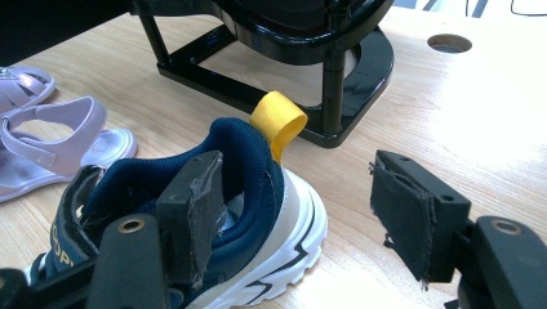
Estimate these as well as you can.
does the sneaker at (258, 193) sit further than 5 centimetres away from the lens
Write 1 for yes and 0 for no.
1
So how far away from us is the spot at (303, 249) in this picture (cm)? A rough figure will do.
17 centimetres.
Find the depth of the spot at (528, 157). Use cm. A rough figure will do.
22 centimetres.
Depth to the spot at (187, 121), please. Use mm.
301 millimetres.
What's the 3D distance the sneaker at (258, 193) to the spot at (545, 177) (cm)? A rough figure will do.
23 centimetres.
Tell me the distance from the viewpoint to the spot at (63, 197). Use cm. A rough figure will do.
13 centimetres.
